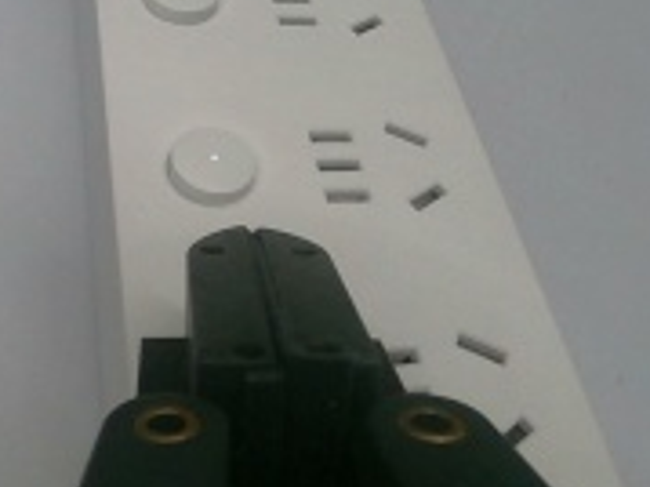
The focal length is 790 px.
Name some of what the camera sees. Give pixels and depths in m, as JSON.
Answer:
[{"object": "power strip", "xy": [285, 45], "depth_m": 0.159}, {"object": "round button", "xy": [212, 161], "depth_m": 0.134}]

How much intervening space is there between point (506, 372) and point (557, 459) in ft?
0.086

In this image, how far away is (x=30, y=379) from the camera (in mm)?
136

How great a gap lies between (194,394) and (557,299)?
0.411 ft

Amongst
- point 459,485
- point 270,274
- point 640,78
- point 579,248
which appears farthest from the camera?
point 640,78

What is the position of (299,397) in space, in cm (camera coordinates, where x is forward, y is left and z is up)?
(7.5, 0.3, -1.5)

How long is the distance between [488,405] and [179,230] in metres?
0.048

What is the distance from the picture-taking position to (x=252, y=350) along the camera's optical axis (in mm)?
78

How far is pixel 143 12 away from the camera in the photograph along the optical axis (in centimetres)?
15.8

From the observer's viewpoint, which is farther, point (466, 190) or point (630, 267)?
point (630, 267)

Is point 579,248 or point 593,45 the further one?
point 593,45

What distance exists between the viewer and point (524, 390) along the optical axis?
4.75 inches

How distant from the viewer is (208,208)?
12.3 cm

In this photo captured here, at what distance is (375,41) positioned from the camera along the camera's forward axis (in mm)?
165

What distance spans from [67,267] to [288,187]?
50 mm

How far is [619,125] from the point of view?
0.739 feet

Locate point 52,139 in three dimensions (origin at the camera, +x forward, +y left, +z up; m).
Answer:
(0.168, 0.060, 0.023)

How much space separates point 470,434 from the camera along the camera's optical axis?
72 millimetres
